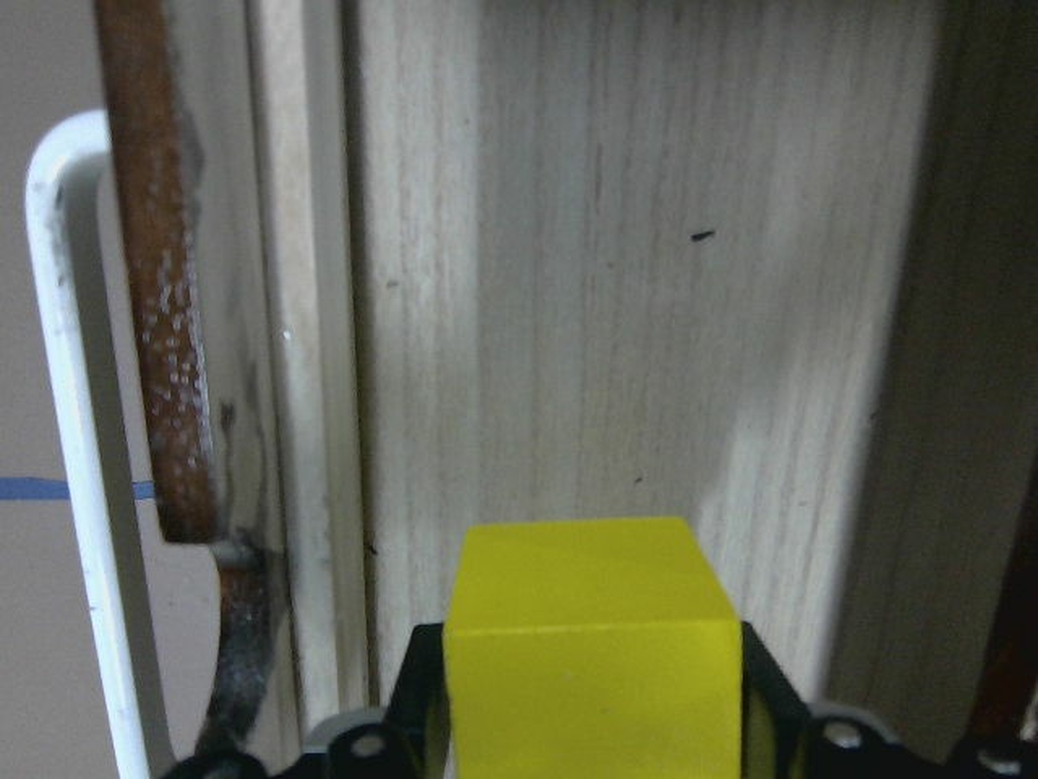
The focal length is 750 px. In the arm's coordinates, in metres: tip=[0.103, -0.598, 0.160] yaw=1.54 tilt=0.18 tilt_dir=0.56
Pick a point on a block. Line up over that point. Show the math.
Block: at (592, 651)
Spot straight below the gripper: (581, 662)
Gap right in the picture ≈ -0.004 m
Gap up in the picture ≈ 0.023 m
Picture right, in the arm's axes = (cos(yaw), sin(yaw)) = (cos(1.54), sin(1.54)) = (0.031, 1.000)
Picture up, in the arm's axes = (-sin(yaw), cos(yaw)) = (-1.000, 0.031)
Move = gap right × picture right + gap up × picture up = -0.004 × (0.031, 1.000) + 0.023 × (-1.000, 0.031) = (-0.023, -0.003) m
Target = tip + move = (0.103, -0.598) + (-0.023, -0.003) = (0.080, -0.601) m
Distance to move = √((-0.023)² + (-0.003)²) = 0.023 m
Lined up already (within 0.02 m)? 0.023 ≥ 0.02, so no
